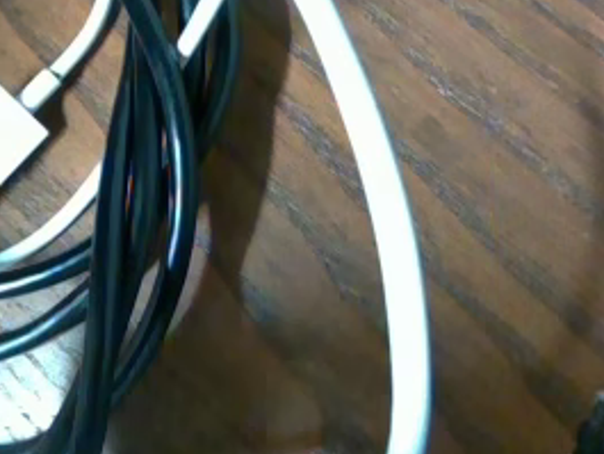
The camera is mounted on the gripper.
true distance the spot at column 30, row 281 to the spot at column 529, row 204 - 8.4 centimeters
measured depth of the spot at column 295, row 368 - 12.4 centimeters
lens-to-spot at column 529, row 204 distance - 12.5 centimeters
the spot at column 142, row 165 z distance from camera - 11.2 centimeters
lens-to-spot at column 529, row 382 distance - 12.1 centimeters
